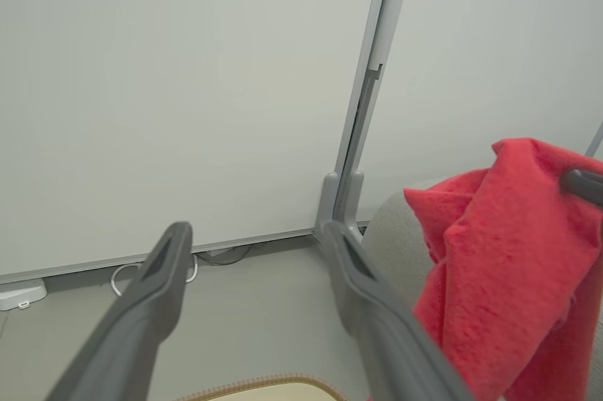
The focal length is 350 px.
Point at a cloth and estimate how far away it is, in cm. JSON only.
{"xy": [518, 238], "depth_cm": 15.6}
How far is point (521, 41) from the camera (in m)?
0.90
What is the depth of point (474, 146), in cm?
104.2
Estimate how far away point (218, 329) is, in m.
0.72
